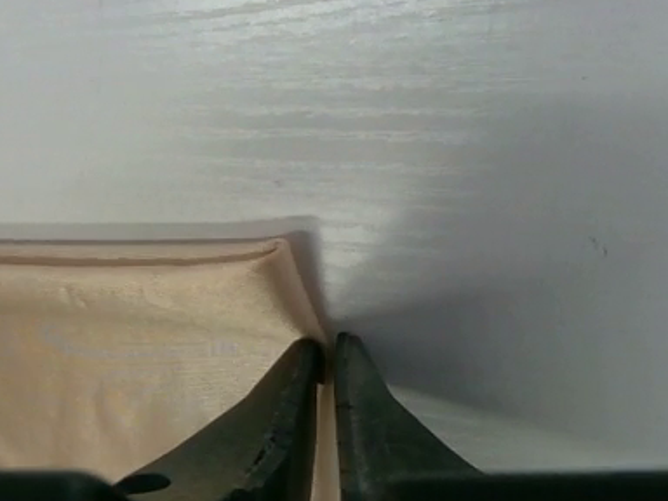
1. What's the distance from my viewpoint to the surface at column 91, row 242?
Estimated at 16 centimeters.
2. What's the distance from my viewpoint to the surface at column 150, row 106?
Estimated at 15 centimeters.
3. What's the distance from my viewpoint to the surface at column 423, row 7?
Estimated at 12 centimeters.
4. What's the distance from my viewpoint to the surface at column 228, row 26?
Estimated at 13 centimeters.
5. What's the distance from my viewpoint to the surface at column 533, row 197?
Estimated at 12 centimeters.
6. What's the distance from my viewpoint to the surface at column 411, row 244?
Estimated at 13 centimeters.
